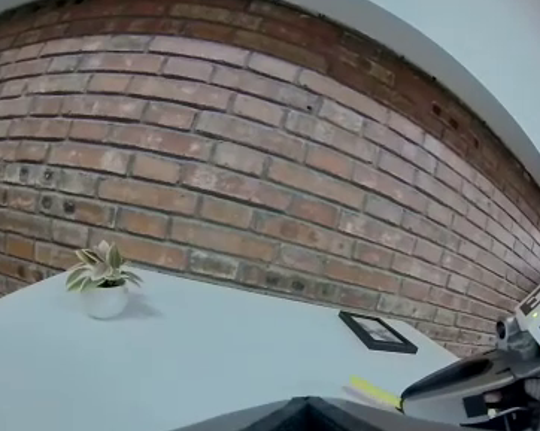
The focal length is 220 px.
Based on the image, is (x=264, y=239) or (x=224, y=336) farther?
(x=264, y=239)

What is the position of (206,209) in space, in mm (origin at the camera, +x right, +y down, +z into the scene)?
(-133, -15, 482)

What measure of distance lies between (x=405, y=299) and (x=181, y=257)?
0.588 m

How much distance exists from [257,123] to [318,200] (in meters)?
0.215

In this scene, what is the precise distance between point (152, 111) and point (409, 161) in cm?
61.4

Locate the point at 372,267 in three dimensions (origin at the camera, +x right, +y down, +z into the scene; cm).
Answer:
(25.6, 12.3, 51.7)

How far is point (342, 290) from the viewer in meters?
0.507

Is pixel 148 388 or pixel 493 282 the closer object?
pixel 148 388

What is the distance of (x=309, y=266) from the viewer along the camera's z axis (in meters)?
0.500

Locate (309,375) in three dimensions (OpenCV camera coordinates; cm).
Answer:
(4.3, 18.2, 21.1)

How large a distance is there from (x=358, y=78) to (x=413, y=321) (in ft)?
2.247

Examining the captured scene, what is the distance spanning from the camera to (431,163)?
54.5cm

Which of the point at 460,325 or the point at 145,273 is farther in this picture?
the point at 460,325

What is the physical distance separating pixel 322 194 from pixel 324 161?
7.5 cm

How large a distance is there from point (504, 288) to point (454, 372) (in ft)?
2.830

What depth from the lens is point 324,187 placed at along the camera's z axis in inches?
20.07

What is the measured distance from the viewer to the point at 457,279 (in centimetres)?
54.9

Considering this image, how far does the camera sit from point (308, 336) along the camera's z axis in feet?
1.032

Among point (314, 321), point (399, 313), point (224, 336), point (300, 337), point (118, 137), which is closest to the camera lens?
point (224, 336)

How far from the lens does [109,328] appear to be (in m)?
0.212

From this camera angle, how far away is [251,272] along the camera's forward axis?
19.13 inches

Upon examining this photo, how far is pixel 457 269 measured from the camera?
54.9cm

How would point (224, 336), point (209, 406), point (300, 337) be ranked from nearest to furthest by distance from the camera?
point (209, 406)
point (224, 336)
point (300, 337)
